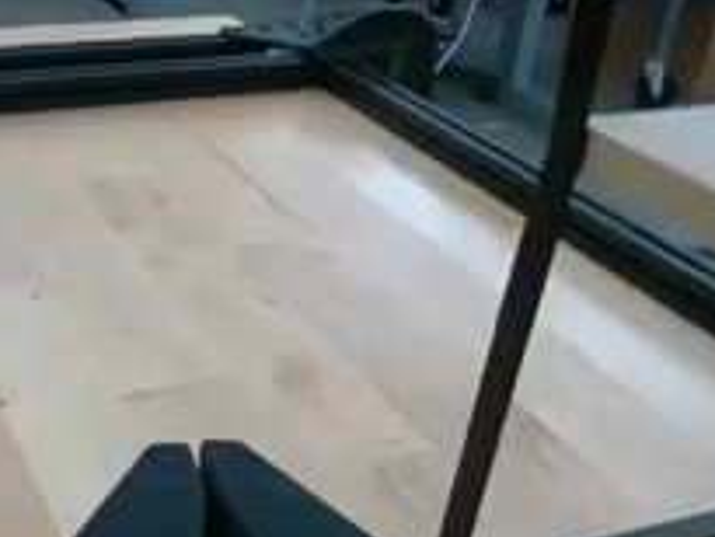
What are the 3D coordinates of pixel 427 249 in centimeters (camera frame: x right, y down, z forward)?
(3.0, -0.9, 56.2)

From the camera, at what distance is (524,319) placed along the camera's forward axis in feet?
0.991

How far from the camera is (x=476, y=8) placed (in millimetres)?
3627

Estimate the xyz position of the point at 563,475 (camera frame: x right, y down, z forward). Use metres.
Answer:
(0.067, 0.071, 0.412)

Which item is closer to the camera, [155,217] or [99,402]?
[99,402]

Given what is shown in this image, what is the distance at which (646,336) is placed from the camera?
0.512m

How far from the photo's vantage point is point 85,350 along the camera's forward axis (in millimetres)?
433

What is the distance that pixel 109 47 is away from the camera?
735mm

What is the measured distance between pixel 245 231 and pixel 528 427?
0.179 metres

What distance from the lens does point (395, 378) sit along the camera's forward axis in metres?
0.452

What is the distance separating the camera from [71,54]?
2.356 ft

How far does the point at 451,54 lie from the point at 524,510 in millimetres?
3321

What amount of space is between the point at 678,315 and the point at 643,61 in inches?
130.25

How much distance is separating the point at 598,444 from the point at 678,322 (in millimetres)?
117

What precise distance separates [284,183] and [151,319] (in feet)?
0.567

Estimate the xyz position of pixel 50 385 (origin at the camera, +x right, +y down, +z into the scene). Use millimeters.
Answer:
(-113, 43, 407)

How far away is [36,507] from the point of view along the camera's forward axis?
345mm

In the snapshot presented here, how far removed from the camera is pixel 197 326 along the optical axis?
18.27 inches

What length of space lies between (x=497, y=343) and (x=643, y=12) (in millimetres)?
3570
